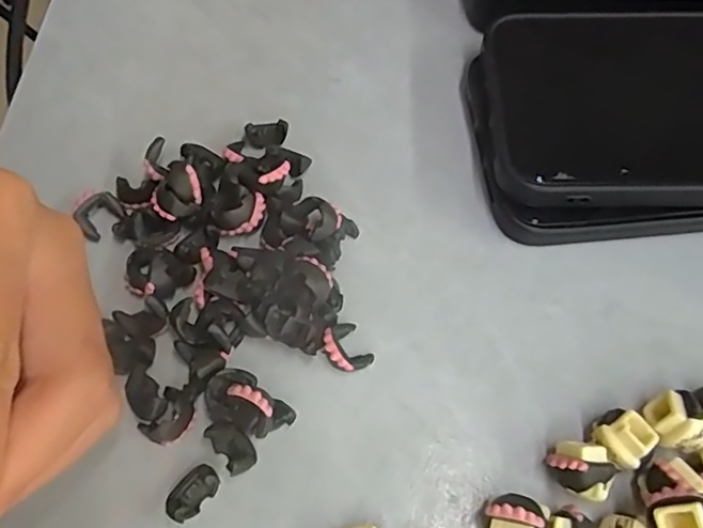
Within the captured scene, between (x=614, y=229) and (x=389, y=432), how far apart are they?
101 mm

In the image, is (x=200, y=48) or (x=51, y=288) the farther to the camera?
(x=200, y=48)

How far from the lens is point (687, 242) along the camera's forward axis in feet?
0.694

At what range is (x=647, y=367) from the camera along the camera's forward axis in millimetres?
192

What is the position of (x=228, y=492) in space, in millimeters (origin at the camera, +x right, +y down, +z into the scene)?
(-35, 64, 174)

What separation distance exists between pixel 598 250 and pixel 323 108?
112 millimetres

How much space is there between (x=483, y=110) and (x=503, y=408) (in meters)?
0.102

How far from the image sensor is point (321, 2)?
26.0 cm

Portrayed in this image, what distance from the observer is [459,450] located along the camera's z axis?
18.0cm

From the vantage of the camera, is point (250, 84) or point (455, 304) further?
point (250, 84)

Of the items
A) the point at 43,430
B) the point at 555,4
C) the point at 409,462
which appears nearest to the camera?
the point at 43,430

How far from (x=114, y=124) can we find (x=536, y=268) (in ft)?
0.526

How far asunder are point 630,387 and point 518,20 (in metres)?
0.135

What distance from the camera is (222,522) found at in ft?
0.558

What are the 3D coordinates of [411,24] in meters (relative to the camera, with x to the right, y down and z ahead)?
(0.025, -0.100, 0.258)

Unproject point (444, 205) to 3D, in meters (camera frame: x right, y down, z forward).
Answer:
(0.033, -0.020, 0.216)

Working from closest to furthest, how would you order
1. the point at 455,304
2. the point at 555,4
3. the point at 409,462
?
1. the point at 409,462
2. the point at 455,304
3. the point at 555,4

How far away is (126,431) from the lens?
0.180m

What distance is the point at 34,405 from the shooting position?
0.429 ft

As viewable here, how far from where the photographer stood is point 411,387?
0.188 metres

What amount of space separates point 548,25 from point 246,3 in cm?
12.2

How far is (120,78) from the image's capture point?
24.1 centimetres
